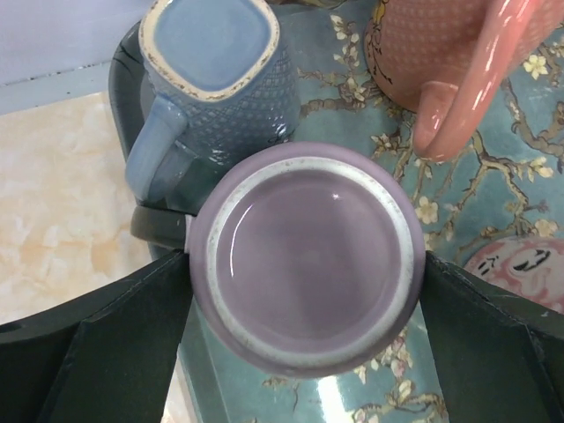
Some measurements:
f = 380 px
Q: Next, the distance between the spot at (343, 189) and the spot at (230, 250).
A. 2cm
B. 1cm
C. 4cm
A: C
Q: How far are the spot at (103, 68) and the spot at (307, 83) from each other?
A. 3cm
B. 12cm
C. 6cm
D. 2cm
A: B
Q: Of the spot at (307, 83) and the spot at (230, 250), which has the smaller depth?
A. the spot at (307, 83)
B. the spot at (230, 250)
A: B
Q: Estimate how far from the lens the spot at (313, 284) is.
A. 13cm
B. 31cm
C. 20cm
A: A
